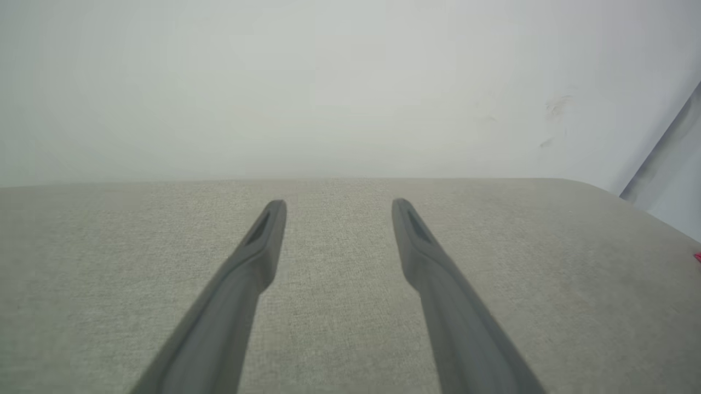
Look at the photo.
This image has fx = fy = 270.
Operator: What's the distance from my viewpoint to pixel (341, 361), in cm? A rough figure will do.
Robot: 17 cm
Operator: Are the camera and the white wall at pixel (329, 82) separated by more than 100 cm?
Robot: no
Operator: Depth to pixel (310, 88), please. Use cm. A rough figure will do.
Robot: 48 cm
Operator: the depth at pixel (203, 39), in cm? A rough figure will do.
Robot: 40 cm
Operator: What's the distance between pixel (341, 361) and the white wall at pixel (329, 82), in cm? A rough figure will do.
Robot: 43 cm
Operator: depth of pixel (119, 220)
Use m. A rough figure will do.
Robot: 0.26 m
